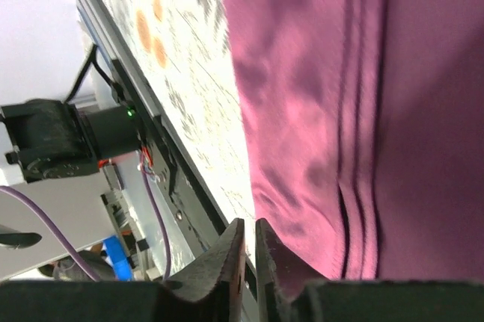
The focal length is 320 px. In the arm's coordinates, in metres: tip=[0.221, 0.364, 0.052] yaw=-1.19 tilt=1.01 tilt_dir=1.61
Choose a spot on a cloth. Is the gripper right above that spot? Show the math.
Cloth: pixel (414, 172)
Where the gripper would land: (303, 199)
Offset right in the picture ≈ 0.046 m
Offset up in the picture ≈ 0.037 m
Picture right, in the arm's axes = (cos(yaw), sin(yaw)) = (cos(-1.19), sin(-1.19)) = (0.372, -0.928)
Picture up, in the arm's axes = (-sin(yaw), cos(yaw)) = (0.928, 0.372)
Move = offset right × picture right + offset up × picture up = 0.046 × (0.372, -0.928) + 0.037 × (0.928, 0.372) = (0.051, -0.029) m
New position = tip + move = (0.221, 0.364) + (0.051, -0.029) = (0.272, 0.335) m
Length of the move = √(0.051² + (-0.029)²) = 0.059 m
Lined up (within 0.02 m)? 0.059 ≥ 0.02, so no
